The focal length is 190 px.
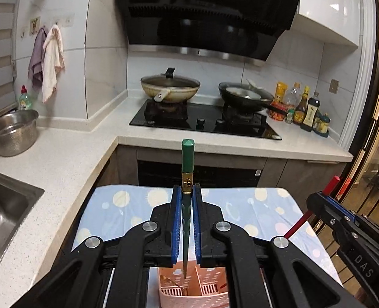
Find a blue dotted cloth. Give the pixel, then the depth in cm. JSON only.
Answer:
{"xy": [250, 211], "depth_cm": 53.9}

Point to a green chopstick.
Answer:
[187, 162]

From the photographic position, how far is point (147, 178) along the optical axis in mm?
874

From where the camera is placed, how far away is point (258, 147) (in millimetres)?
784

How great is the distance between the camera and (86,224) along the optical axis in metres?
0.418

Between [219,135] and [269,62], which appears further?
[269,62]

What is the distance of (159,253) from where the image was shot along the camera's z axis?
67 mm

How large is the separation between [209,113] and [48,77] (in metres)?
0.855

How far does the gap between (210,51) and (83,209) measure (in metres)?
1.060

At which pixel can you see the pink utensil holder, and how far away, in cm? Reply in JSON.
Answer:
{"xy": [193, 300], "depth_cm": 21.5}

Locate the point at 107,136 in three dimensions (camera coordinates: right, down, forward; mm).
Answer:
(-334, -66, 708)

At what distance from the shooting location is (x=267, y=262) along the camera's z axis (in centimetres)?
6.3

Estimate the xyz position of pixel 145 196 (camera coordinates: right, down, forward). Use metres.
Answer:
(-0.128, 0.128, 0.530)

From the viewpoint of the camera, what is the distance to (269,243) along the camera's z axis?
2.64 inches

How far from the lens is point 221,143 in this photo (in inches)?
30.63

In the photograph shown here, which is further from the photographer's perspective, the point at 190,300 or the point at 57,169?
the point at 57,169

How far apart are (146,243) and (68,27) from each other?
0.814m

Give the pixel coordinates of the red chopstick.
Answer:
(300,223)

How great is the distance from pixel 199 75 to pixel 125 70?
498mm

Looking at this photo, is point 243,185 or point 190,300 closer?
point 190,300

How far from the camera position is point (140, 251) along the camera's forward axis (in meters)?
0.063
